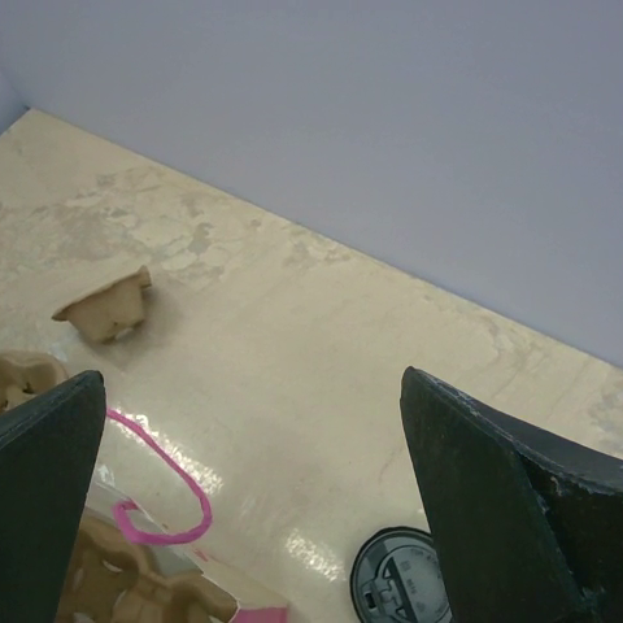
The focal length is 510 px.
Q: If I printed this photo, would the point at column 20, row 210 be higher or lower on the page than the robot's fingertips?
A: Higher.
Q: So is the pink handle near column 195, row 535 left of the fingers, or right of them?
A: Left.
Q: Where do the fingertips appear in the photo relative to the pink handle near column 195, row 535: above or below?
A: Above.
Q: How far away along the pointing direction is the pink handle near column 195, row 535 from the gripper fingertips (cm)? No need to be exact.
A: 6 cm.
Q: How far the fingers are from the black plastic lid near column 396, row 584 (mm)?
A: 352 mm.
